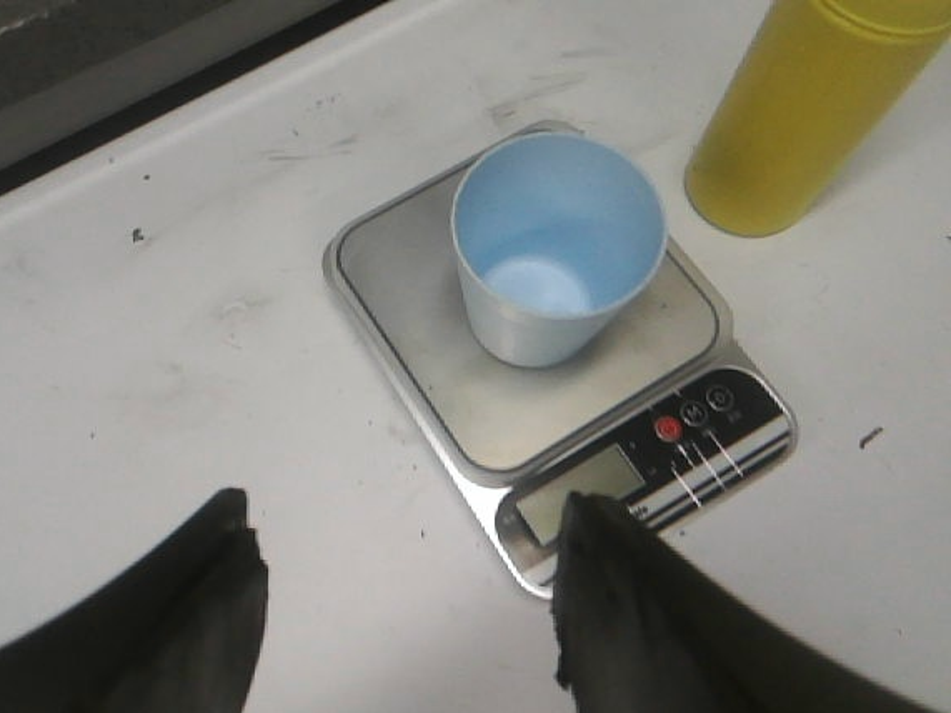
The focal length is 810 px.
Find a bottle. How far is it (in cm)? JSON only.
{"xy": [826, 65], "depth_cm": 31.3}
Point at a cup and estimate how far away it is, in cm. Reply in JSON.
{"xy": [557, 217], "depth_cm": 33.7}
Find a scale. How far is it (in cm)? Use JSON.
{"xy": [660, 417], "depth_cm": 36.7}
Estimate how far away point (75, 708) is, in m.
0.066
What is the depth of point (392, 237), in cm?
38.2
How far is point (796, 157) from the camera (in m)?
0.364
